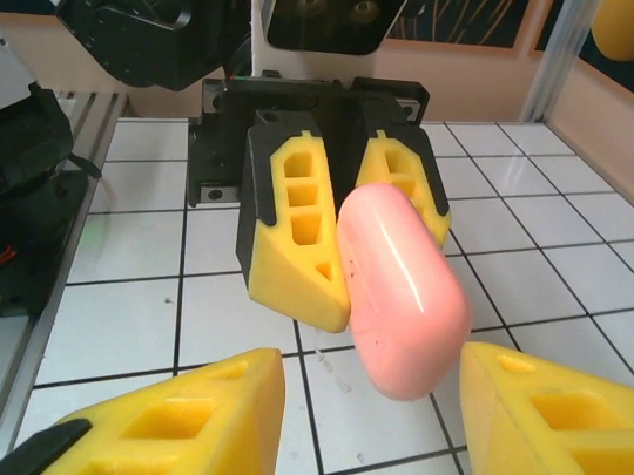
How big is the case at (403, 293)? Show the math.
Real size ≈ 5.9 cm
Edge pixels: (373, 183), (430, 392)
Apparent size = √((430 - 373)² + (392 - 183)²) = 217 px
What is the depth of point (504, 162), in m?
0.70
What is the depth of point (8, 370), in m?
0.34
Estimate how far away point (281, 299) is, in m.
0.15
